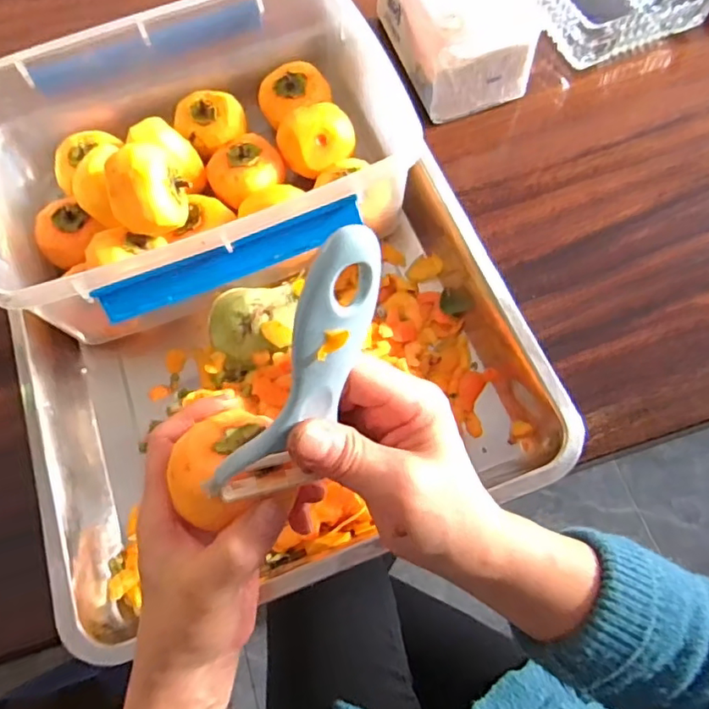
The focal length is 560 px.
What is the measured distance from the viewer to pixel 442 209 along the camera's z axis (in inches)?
17.05

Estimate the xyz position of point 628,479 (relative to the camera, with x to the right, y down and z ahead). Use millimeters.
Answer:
(558, 254, 1109)

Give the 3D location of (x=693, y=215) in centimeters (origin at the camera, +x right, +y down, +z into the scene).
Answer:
(29.2, -11.9, 47.1)

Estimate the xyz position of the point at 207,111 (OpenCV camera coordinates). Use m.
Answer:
(-0.123, -0.204, 0.476)

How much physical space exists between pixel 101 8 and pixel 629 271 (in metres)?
0.607

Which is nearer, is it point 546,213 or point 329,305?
point 329,305

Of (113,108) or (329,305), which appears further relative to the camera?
(113,108)

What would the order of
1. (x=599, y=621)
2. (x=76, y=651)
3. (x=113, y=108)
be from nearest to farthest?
(x=599, y=621) → (x=76, y=651) → (x=113, y=108)

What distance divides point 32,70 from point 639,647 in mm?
553

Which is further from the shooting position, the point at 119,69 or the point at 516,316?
the point at 119,69

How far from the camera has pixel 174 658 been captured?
9.94 inches

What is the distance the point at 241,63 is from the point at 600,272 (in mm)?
357

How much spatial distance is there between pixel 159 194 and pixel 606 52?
1.446ft

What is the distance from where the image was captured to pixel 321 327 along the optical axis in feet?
0.643

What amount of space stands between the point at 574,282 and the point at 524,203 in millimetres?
85

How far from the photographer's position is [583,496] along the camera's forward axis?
1084 mm

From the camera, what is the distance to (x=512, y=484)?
0.345 meters

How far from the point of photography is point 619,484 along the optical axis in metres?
1.106

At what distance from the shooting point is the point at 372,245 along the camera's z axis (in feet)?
0.633

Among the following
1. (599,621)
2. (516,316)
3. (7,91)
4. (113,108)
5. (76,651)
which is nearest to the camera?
(599,621)

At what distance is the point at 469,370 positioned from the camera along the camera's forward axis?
0.420 metres

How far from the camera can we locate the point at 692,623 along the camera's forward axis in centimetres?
27.0

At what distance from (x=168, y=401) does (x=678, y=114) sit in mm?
519
